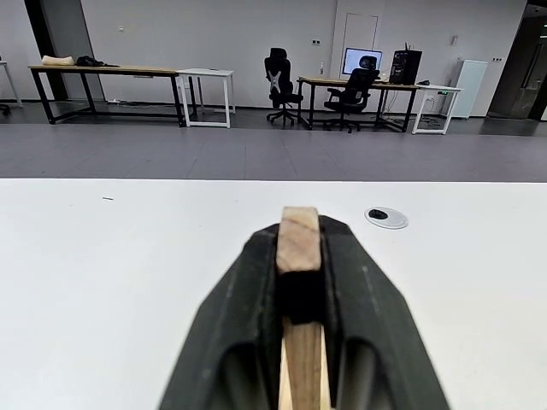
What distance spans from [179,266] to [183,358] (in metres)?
0.205

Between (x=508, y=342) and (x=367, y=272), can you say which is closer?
(x=367, y=272)

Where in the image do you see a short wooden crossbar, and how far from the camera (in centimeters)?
(299, 248), 7.1 centimeters

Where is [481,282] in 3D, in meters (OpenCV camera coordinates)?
(0.190, 0.060, 0.245)

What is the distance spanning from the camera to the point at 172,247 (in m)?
0.260

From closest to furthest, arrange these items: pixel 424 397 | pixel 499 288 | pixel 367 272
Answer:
1. pixel 424 397
2. pixel 367 272
3. pixel 499 288

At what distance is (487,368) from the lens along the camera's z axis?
0.174 metres

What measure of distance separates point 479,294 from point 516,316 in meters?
0.030

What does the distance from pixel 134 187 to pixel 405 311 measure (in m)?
0.382

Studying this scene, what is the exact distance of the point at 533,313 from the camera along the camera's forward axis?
0.217 m

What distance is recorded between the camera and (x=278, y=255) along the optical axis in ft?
0.226

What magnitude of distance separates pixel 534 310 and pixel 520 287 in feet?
0.096

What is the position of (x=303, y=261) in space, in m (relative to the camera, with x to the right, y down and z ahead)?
(0.006, 0.011, 0.067)

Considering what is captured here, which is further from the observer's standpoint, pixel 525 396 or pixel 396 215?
pixel 396 215

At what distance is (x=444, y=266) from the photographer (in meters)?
0.262

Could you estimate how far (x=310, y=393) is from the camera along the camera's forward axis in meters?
0.091

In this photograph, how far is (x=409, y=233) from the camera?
1.016ft

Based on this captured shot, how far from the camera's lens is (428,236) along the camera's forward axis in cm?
30.7
